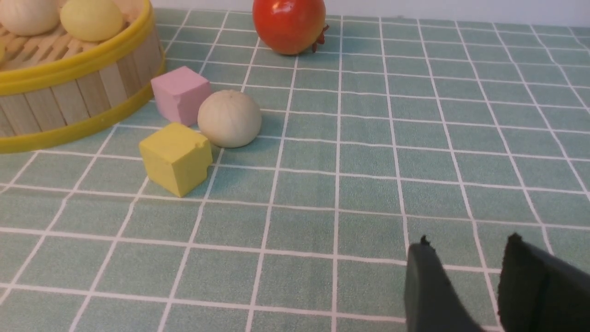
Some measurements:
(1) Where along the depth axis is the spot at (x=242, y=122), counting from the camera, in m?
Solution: roughly 0.335 m
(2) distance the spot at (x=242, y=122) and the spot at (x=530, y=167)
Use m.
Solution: roughly 0.239 m
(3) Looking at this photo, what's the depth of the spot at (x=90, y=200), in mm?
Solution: roughly 306 mm
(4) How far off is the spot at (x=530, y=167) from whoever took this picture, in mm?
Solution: roughly 346 mm
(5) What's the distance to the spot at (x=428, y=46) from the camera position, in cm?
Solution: roughly 49.8 cm
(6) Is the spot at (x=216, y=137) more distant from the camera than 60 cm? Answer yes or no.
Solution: no
